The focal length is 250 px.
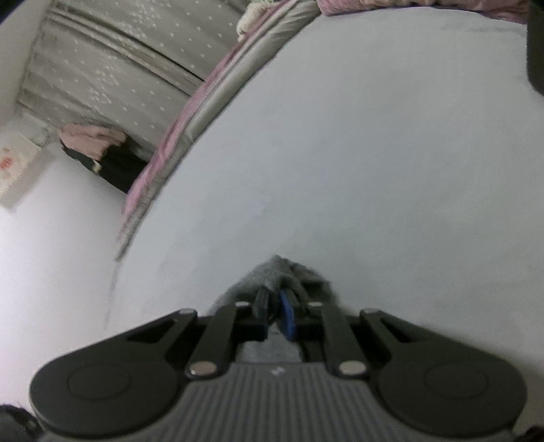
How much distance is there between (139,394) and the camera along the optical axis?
0.042 meters

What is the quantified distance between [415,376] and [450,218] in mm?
112

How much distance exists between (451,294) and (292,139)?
26.4cm

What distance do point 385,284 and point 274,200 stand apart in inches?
6.57

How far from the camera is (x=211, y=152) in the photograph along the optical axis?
607mm

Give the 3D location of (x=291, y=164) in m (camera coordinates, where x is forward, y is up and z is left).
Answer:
(0.285, 0.081, -0.016)

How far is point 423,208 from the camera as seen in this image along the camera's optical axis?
0.142 meters

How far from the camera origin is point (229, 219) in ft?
1.138

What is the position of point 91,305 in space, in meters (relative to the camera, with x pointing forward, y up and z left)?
(1.500, -0.546, 1.425)

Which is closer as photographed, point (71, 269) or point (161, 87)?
point (71, 269)

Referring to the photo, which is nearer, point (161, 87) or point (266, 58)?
point (266, 58)

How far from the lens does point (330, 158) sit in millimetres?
234

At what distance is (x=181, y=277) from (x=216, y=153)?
0.315 m

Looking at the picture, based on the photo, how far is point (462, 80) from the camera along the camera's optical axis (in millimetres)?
138

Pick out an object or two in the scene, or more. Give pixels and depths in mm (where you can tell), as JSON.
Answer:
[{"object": "pale sheet", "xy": [340, 153], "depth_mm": 227}, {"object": "grey garment", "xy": [272, 272]}]

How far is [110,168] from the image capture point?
205.2cm

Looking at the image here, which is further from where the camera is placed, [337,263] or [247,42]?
[247,42]

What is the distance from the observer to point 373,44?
0.256m
